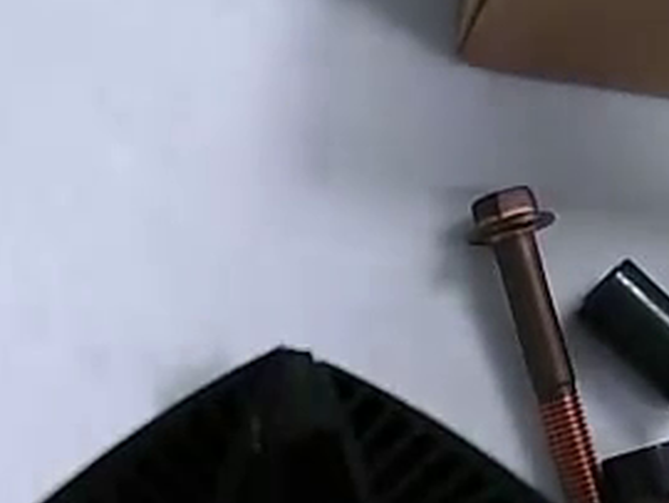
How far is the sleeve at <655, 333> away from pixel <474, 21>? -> about 82mm
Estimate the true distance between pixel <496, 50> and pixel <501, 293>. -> about 58mm
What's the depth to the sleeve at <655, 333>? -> about 246mm
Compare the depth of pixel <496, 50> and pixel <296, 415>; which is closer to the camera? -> pixel <296, 415>
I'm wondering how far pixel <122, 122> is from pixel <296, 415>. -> about 158mm
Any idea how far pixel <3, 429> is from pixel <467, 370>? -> about 101mm
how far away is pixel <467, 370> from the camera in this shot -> about 253mm
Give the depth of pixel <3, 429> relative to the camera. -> about 239mm
